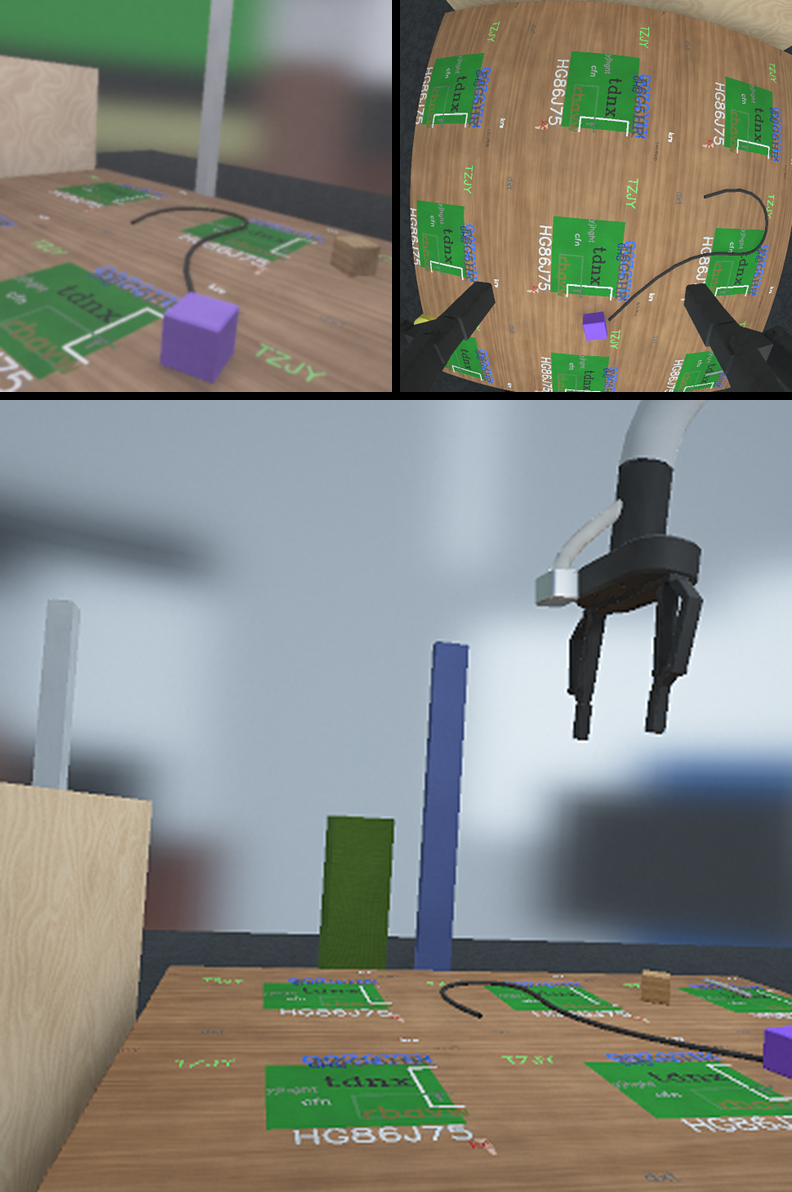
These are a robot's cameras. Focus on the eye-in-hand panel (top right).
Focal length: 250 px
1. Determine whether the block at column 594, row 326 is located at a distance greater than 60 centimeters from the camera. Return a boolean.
false
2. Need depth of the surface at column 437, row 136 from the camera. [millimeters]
About 378 millimeters from the camera.
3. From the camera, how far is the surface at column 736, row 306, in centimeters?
It's 41.0 centimeters away.
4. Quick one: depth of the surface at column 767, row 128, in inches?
Roughly 14.9 inches.
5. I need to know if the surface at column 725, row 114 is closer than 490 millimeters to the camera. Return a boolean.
true
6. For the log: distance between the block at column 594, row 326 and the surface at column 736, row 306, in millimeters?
approx 291 millimeters
